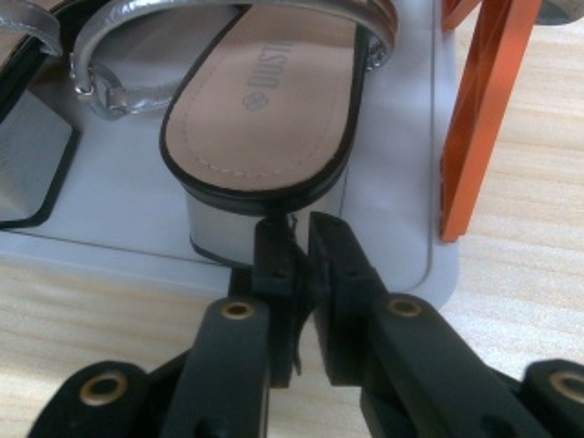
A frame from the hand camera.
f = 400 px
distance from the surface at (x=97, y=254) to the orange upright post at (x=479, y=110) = 14 cm
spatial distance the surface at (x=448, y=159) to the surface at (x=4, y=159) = 16 cm
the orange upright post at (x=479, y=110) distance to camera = 12 cm
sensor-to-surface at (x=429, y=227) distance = 15 cm
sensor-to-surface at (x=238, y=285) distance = 8 cm
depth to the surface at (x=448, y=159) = 15 cm
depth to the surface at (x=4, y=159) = 13 cm
